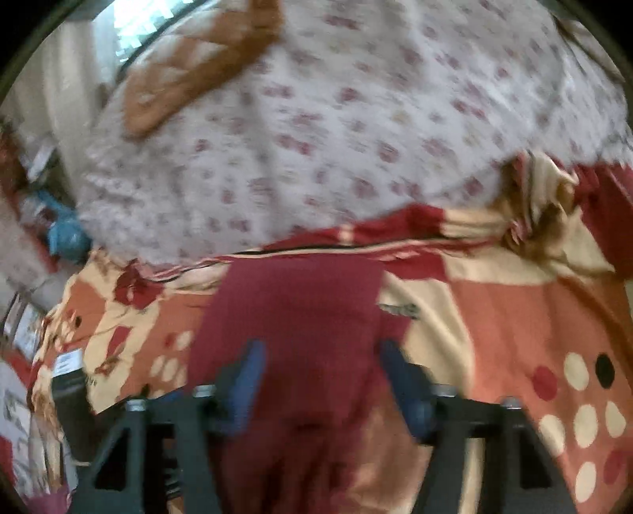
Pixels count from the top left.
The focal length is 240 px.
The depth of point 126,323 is 42.9 centimeters.
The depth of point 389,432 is 16.2 centimeters.
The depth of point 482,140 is 23.0 centimeters.
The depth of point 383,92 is 25.5 centimeters.
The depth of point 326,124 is 28.8 centimeters.
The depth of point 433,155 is 26.1 centimeters.
